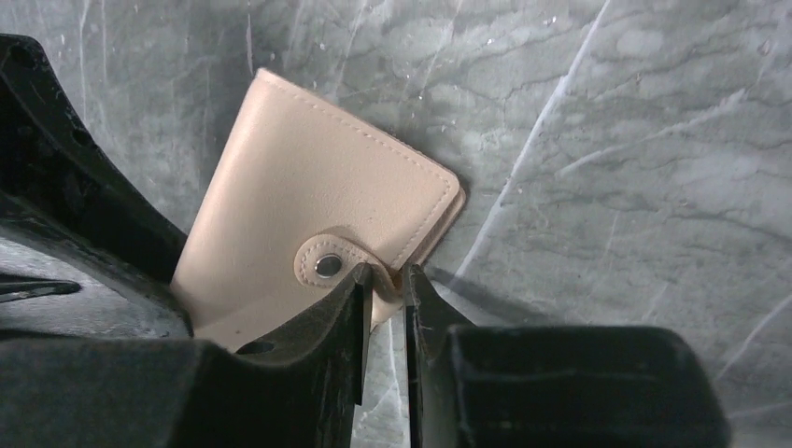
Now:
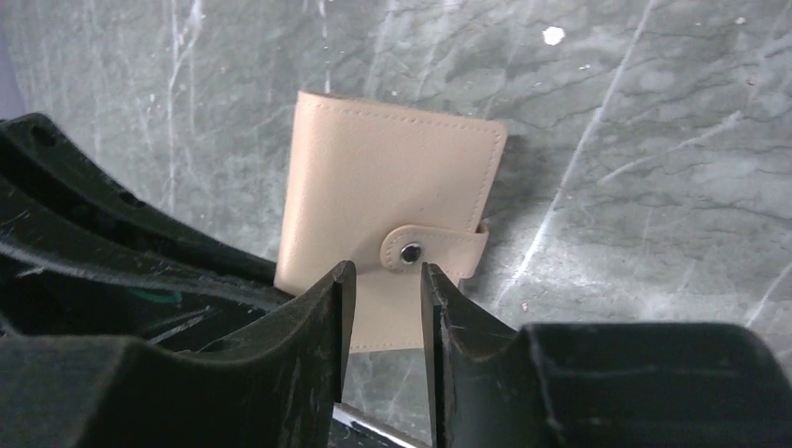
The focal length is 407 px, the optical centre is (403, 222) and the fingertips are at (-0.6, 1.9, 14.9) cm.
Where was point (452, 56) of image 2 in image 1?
[391, 1]
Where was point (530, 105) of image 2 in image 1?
[479, 69]
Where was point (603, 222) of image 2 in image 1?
[559, 225]
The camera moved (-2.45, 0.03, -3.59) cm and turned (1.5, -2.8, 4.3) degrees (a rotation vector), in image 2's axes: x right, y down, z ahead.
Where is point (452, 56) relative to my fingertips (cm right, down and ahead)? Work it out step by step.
Same point in image 1: (391, 1)
Lens distortion: small
Corrected for the turn = (391, 1) rotated by (-1.5, 2.8, -4.3) degrees = (395, 16)
Parallax in x = 395 − 452 = -57 px
Pixels from centre = 395 − 403 = -8 px
Depth = (focal length × move right − pixels from centre × move ahead) ÷ parallax = (407 × (-2.45) − (-8) × (-3.59)) ÷ (-57) = (-997.15 − 28.72) ÷ (-57) = -1025.87 ÷ (-57) = 18.0 cm
Right of the camera = (x − centre x) × depth ÷ focal length = (452 − 403) × 18.0 ÷ 407 = 2.2 cm
Down from the camera = (y − centre y) × depth ÷ focal length = (56 − 222) × 18.0 ÷ 407 = -7.3 cm
Offset = (right, down, depth) − fingertips = (2.2, -7.3, 18.0) − (-0.6, 1.9, 14.9) = (2.8, -9.2, 3.1) cm
If I closed now, would that point be between the fingertips? no
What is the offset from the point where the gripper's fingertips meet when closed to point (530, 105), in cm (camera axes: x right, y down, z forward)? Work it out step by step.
Same point in image 1: (479, 69)
Lens distortion: small
Corrected for the turn = (479, 69) rotated by (-1.5, 2.8, -4.3) degrees = (488, 74)
Parallax in x = 488 − 530 = -42 px
Pixels from centre = 488 − 403 = 85 px
Depth = (focal length × move right − pixels from centre × move ahead) ÷ parallax = (407 × (-2.45) − 85 × (-3.59)) ÷ (-42) = (-997.15 − (-305.15)) ÷ (-42) = -692 ÷ (-42) = 16.5 cm
Right of the camera = (x − centre x) × depth ÷ focal length = (530 − 403) × 16.5 ÷ 407 = 5.1 cm
Down from the camera = (y − centre y) × depth ÷ focal length = (105 − 222) × 16.5 ÷ 407 = -4.7 cm
Offset = (right, down, depth) − fingertips = (5.1, -4.7, 16.5) − (-0.6, 1.9, 14.9) = (5.7, -6.6, 1.6) cm
If I closed now, would that point be between the fingertips? no
